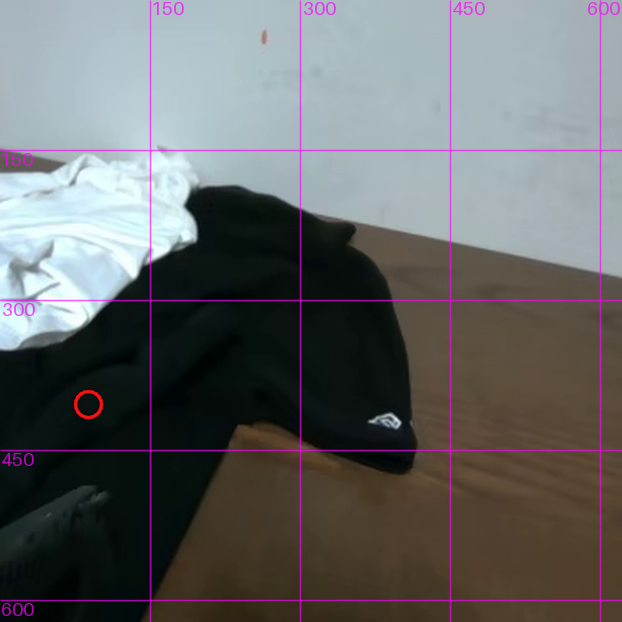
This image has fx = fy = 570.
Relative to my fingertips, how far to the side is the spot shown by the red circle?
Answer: Maybe 16.1 cm left.
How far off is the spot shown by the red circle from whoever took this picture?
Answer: Roughly 30.3 cm.
